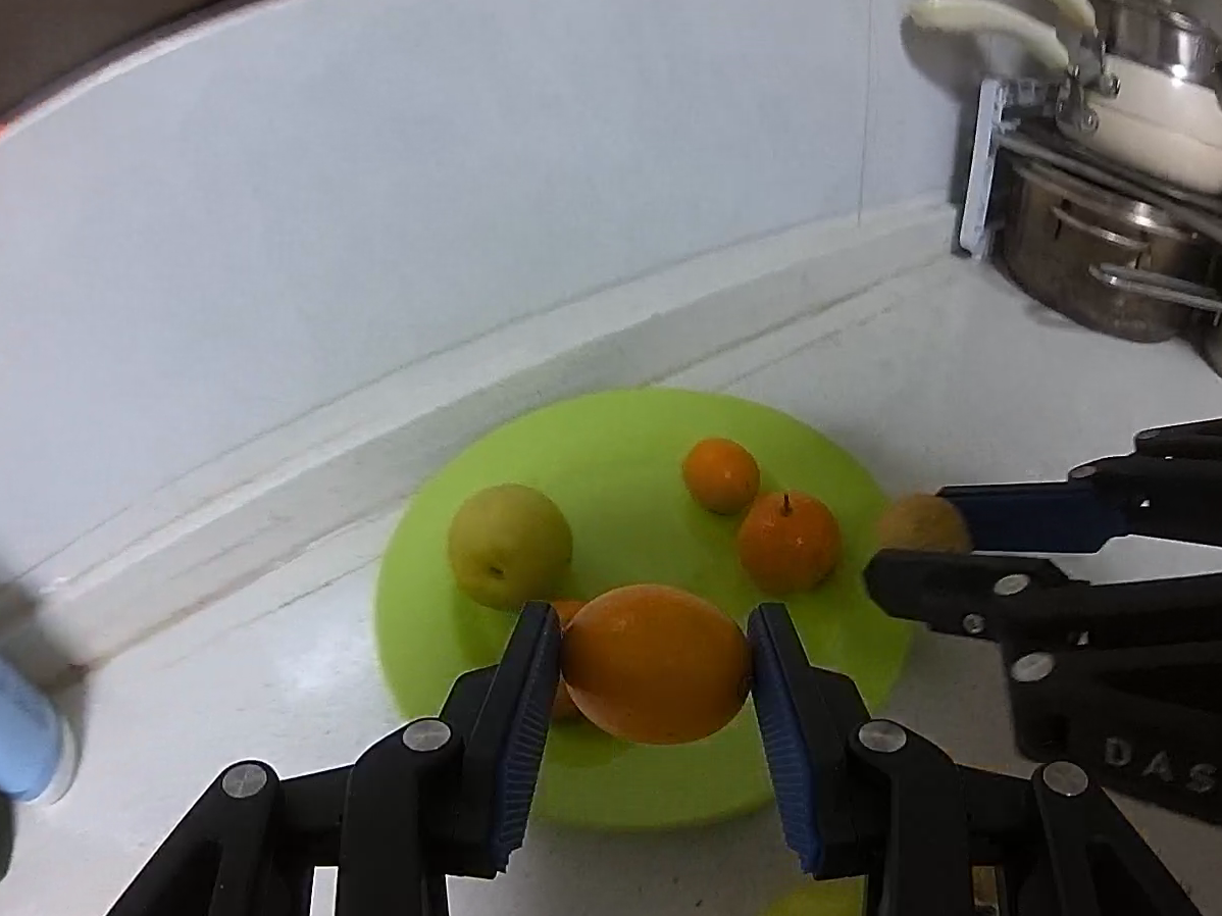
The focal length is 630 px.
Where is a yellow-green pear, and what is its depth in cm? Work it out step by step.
Position in the image: (510, 544)
Opposite edges: (510, 484), (510, 612)
Apparent span = 612 - 484 = 128 px
True span: about 5.0 cm
Depth = focal length * true span / apparent span = 630 * 5.0 / 128 = 24.6 cm
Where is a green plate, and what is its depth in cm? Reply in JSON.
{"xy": [641, 462], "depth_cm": 30.9}
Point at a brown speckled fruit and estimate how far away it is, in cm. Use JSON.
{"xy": [921, 523], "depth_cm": 15.9}
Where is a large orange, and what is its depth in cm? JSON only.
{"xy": [656, 663], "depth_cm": 9.9}
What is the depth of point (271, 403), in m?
0.26
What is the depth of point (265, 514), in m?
0.27
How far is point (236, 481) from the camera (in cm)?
25.7
